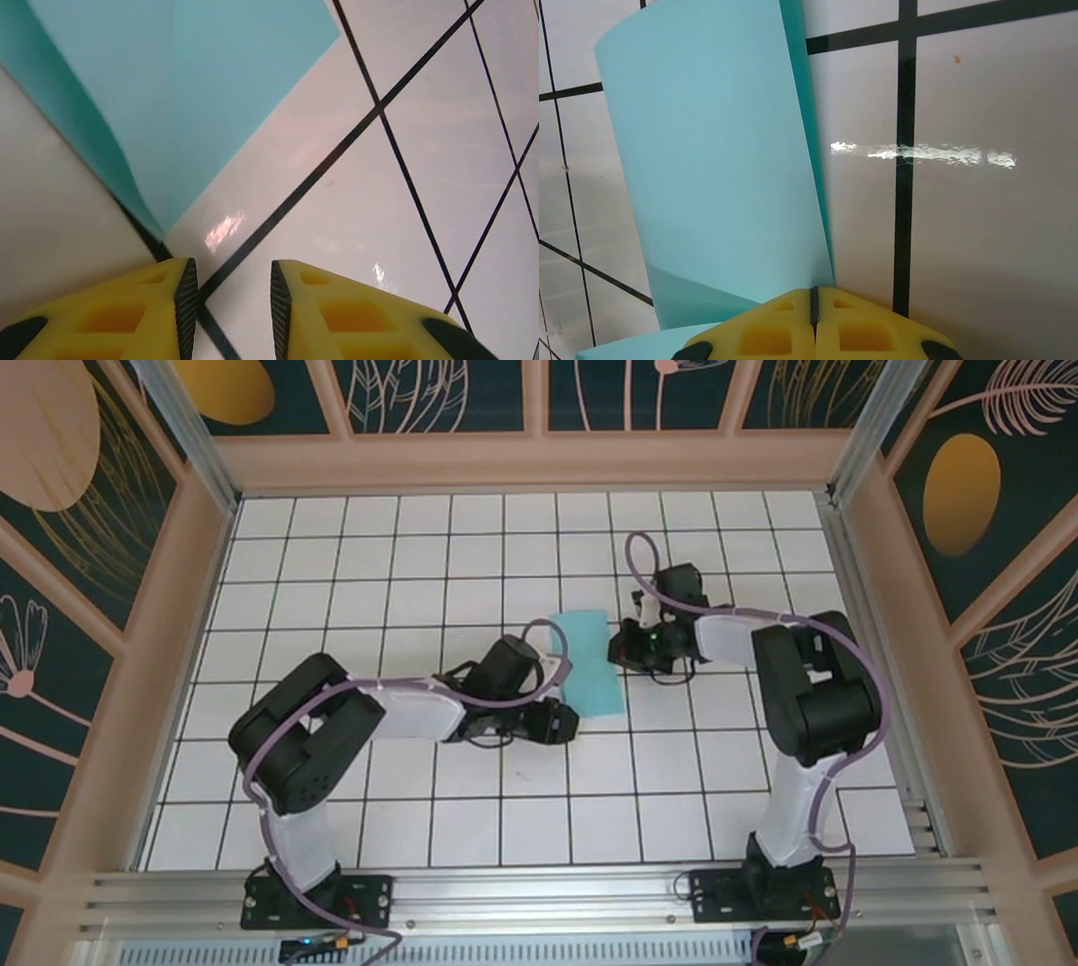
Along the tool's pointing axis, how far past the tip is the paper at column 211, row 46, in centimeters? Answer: 3.6
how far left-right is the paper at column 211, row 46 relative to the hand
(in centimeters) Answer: 0.6 left
